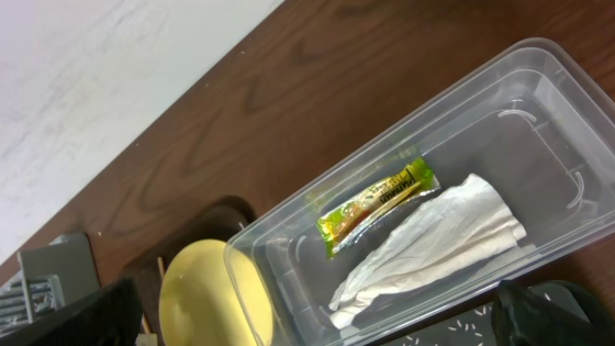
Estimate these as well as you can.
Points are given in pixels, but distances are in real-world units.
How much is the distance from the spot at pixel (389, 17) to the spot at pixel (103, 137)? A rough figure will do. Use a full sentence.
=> Measured point to point, the spot at pixel (389, 17) and the spot at pixel (103, 137) are 45 cm apart.
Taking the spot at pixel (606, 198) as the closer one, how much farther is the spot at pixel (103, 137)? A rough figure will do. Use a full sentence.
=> With the spot at pixel (606, 198) set to zero depth, the spot at pixel (103, 137) sits at 28 cm.
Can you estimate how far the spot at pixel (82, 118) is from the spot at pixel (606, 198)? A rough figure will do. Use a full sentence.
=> The distance of the spot at pixel (606, 198) from the spot at pixel (82, 118) is about 60 cm.
